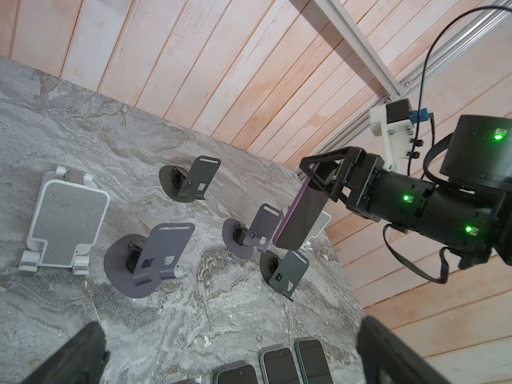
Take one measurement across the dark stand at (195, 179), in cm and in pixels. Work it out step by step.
Physical size ≈ 10.2 cm
Endpoints: (162, 188), (215, 174)
Apparent size = √((215 − 162)² + (188 − 174)²) = 55 px
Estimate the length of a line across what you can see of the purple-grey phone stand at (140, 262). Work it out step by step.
Physical size ≈ 13.0 cm
Endpoints: (111, 282), (194, 227)
Apparent size = √((194 − 111)² + (282 − 227)²) = 100 px
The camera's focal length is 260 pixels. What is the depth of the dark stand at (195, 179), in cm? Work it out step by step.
Depth = focal length × physical size ÷ apparent size = 260 × 10.2 ÷ 55 = 48.2 cm
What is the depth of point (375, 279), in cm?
75.1
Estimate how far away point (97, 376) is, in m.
0.087
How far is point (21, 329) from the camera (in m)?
0.254
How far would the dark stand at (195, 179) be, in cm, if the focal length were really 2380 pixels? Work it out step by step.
Depth = focal length × physical size ÷ apparent size = 2380 × 10.2 ÷ 55 = 441.4 cm
